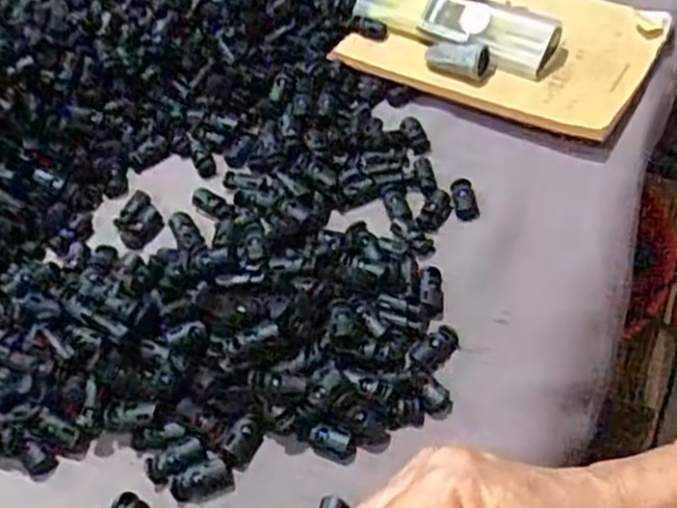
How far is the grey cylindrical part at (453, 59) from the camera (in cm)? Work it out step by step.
Opposite edges: (425, 58), (489, 62)
Actual span: about 4.5 cm
Span in pixels = sqrt((489 - 425)^2 + (62 - 58)^2) = 64 px
Focal length: about 770 px
Depth = focal length * actual span / span in pixels = 770 * 4.5 / 64 = 54.1 cm
